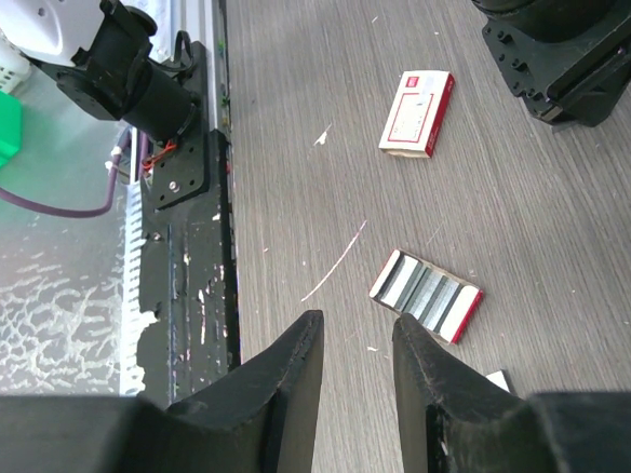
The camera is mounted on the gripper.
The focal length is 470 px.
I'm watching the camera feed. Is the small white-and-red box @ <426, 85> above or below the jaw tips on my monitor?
Above.
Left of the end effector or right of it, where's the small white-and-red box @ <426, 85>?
Right.
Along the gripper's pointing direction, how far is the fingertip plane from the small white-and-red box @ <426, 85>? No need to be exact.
~252 millimeters.
